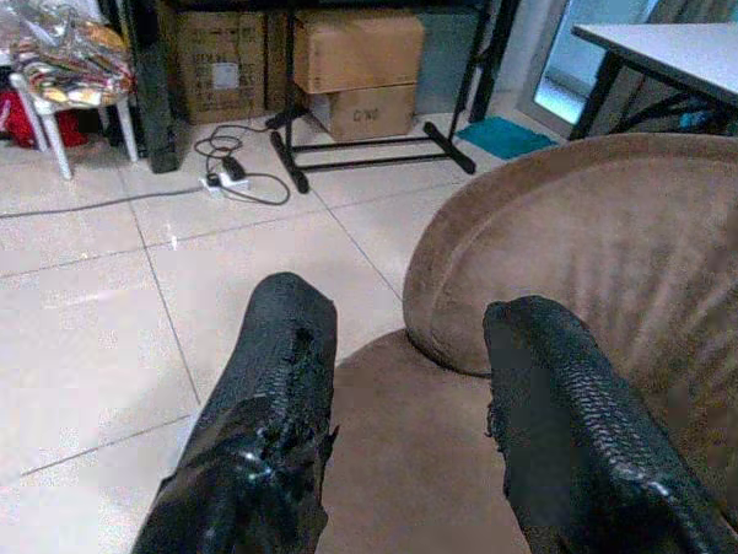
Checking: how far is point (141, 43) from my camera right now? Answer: 52.6 in
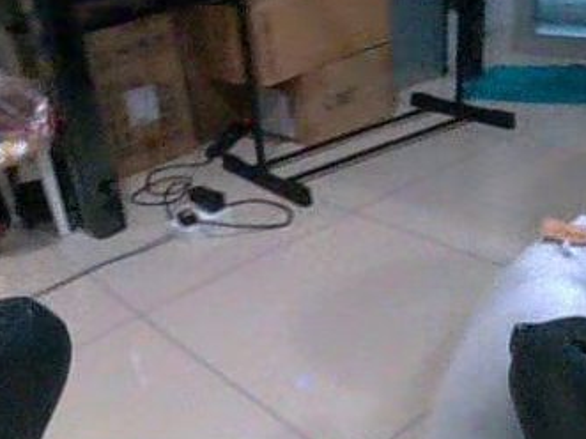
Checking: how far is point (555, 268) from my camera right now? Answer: 24.7 in
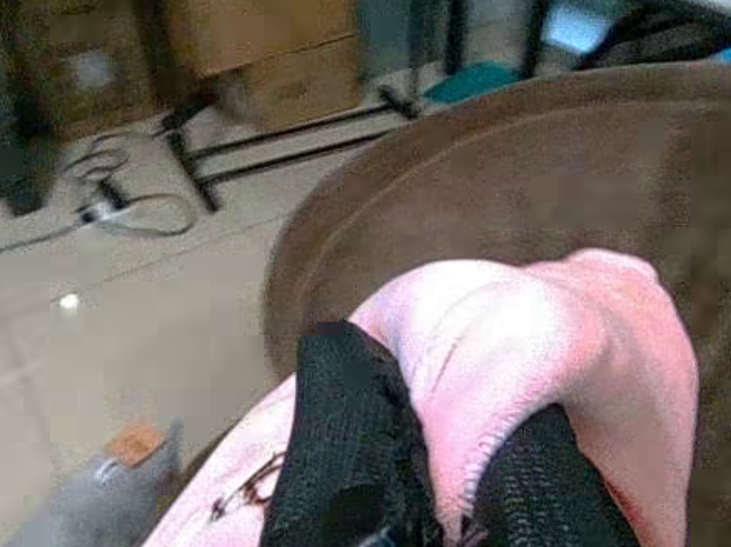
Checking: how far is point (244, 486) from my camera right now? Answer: 4.0 in
